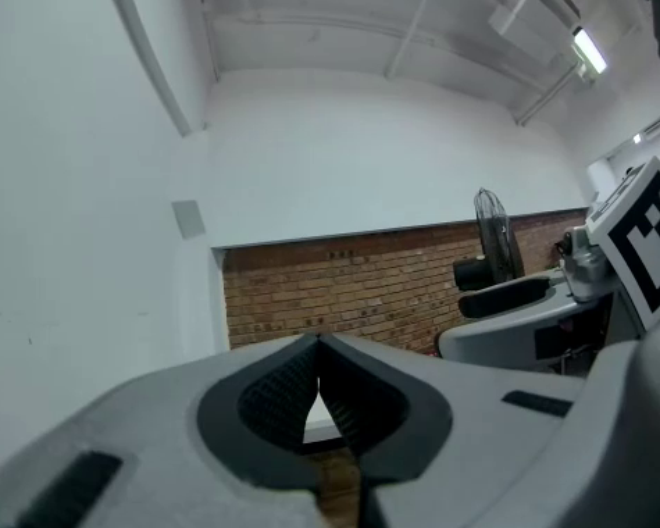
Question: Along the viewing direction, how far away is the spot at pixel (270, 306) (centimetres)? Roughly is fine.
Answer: 130 centimetres

